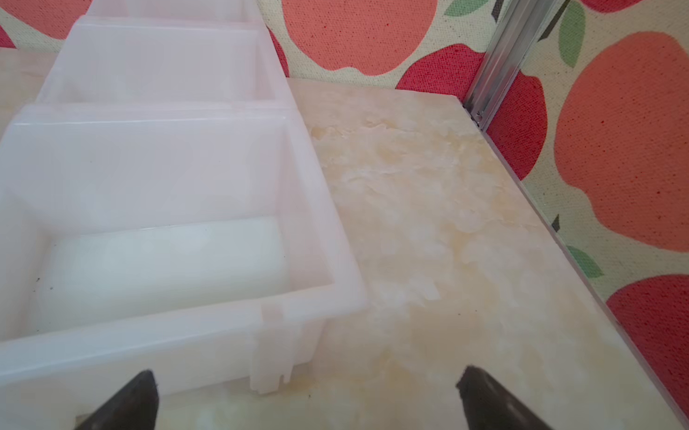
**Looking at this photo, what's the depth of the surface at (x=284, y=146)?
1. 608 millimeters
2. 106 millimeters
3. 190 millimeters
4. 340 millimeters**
3. 190 millimeters

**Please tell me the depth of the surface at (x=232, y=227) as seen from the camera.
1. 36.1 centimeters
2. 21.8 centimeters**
2. 21.8 centimeters

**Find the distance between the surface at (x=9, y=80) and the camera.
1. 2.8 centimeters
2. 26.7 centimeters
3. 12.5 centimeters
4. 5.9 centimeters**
2. 26.7 centimeters

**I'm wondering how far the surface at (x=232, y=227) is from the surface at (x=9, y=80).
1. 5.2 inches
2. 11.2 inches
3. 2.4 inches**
2. 11.2 inches

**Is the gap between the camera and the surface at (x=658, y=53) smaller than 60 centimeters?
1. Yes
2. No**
1. Yes

